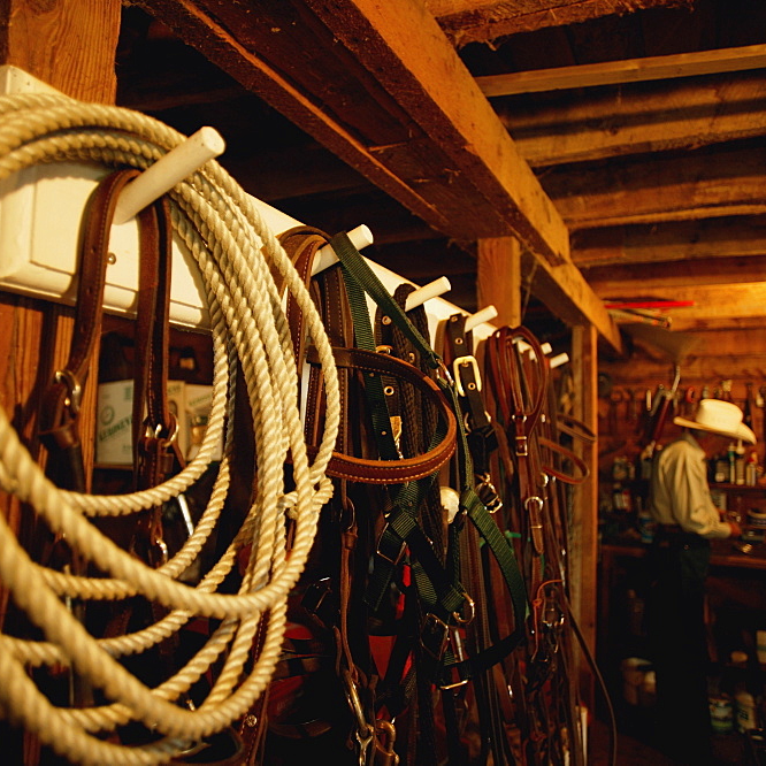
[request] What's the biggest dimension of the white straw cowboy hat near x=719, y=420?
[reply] About 0.32 m, I think.
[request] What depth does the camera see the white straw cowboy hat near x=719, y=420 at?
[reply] Maybe 2.84 m.
